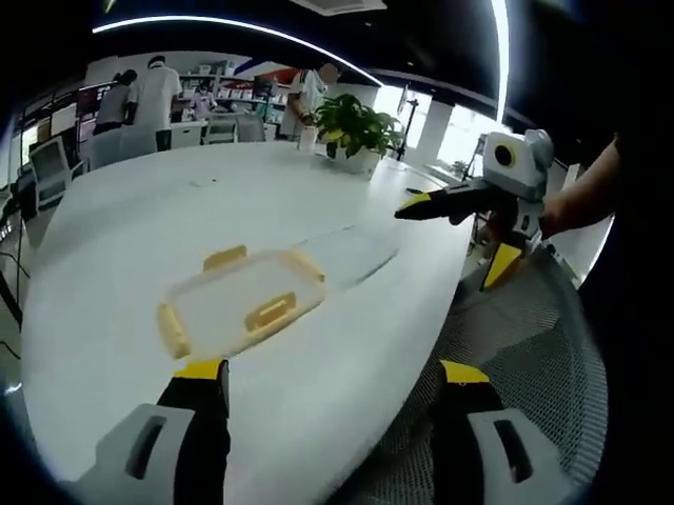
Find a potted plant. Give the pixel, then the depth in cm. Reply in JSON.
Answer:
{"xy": [358, 126], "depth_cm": 74.7}

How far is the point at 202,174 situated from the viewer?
20.85 inches

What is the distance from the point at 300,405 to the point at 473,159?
3666 mm

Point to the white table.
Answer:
(126, 220)

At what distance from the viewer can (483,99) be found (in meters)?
3.278

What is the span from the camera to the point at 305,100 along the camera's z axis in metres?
1.311

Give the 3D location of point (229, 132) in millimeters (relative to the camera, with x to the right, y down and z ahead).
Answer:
(-1404, -1728, 2398)

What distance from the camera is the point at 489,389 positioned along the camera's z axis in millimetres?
69

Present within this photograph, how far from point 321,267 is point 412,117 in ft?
8.268

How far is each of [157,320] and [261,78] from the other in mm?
4607

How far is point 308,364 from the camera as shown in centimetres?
19.4

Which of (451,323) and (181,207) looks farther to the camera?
(181,207)

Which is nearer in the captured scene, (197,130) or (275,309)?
(275,309)

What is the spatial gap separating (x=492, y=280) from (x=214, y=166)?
2.486 feet

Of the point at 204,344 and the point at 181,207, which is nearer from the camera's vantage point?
the point at 204,344

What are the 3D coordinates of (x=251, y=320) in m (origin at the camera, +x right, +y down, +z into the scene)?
(-0.073, 0.053, 0.184)

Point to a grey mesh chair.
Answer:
(527, 358)

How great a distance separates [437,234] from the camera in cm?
56.1

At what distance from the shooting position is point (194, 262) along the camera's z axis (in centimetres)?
25.7

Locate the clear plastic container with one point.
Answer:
(240, 303)

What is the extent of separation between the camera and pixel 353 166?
2.788 ft
